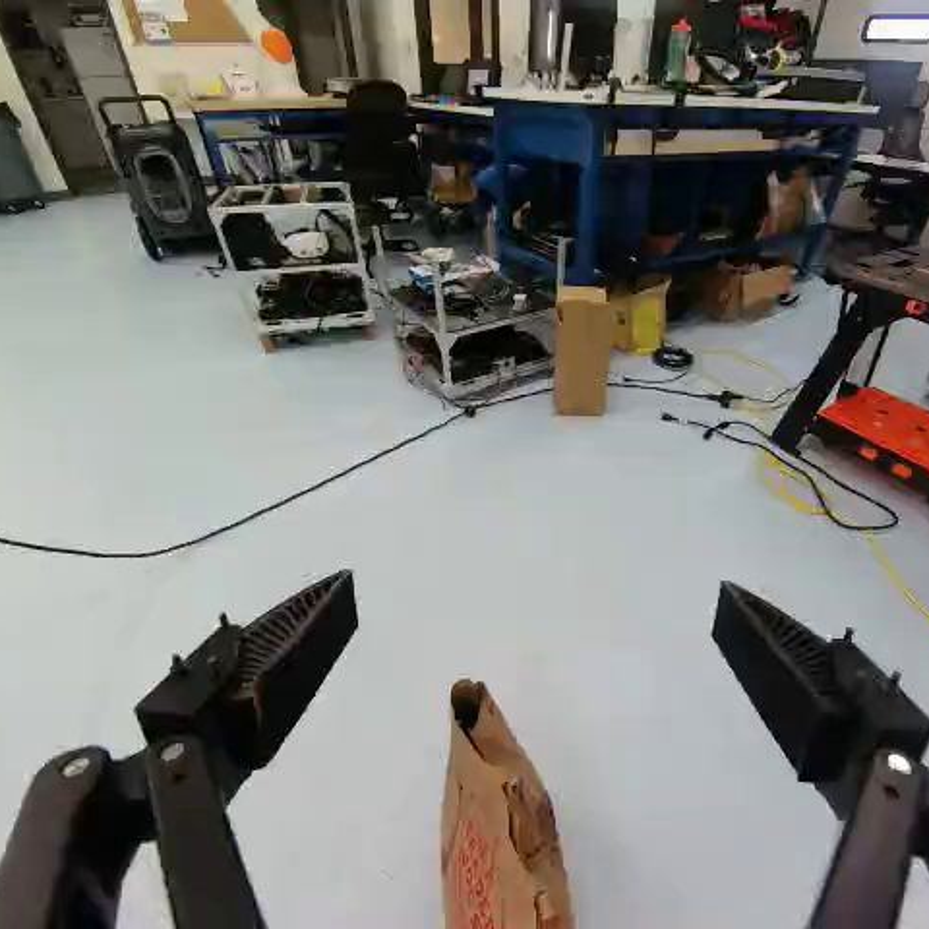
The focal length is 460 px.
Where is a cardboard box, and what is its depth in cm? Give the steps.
Position in the image: (583, 308)
Edges: (557, 350), (611, 352)
Size in the image = sqrt((611 - 557)**2 + (352 - 350)**2) = 54 px
Real size ~ 19.7 cm
Depth = focal length * real size / size in the image = 460 * 19.7 / 54 = 167.8 cm
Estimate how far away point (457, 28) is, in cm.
483.7
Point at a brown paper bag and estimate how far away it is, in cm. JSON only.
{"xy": [502, 862], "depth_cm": 55.7}
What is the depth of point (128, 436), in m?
1.674
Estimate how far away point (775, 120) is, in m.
1.828
